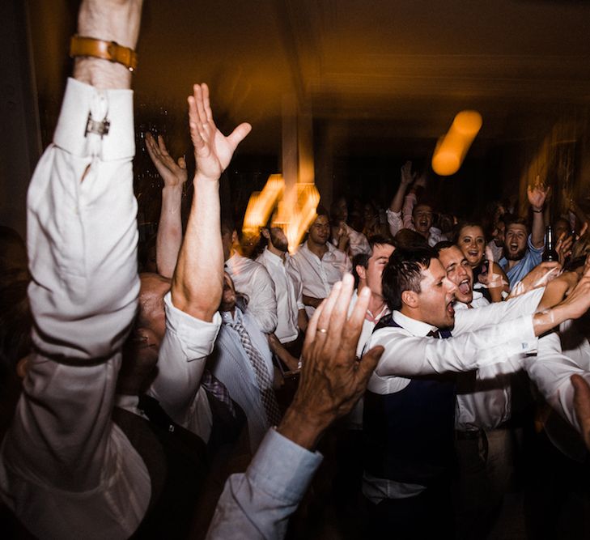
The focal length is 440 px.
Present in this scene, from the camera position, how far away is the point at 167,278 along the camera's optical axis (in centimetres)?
156

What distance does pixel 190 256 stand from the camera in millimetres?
1123

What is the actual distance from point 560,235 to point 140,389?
16.2 ft

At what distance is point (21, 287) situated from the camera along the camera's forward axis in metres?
1.23

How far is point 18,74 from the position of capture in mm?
1746

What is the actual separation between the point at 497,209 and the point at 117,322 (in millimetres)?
7860

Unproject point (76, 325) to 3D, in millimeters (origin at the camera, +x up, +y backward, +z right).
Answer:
(-85, -665, -333)

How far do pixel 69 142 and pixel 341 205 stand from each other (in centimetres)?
667

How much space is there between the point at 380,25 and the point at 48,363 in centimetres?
535

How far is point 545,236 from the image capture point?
4109mm

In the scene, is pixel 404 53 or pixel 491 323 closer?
pixel 491 323

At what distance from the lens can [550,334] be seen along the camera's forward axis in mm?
1787

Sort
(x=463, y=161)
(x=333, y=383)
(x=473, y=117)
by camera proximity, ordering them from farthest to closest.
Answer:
(x=463, y=161) → (x=473, y=117) → (x=333, y=383)

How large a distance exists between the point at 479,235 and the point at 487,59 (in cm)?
383

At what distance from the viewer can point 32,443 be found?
750 mm

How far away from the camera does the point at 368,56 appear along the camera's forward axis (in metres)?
6.04

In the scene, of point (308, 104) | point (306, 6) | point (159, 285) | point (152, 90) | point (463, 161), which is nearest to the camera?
point (159, 285)

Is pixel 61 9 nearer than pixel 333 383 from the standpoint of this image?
No

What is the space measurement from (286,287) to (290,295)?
0.26 ft

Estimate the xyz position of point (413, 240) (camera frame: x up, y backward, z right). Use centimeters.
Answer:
(23, -347, 94)

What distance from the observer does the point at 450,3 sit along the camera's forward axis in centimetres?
430

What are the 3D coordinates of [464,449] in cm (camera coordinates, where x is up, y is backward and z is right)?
(-87, -212, 82)

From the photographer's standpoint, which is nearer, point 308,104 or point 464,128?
point 308,104
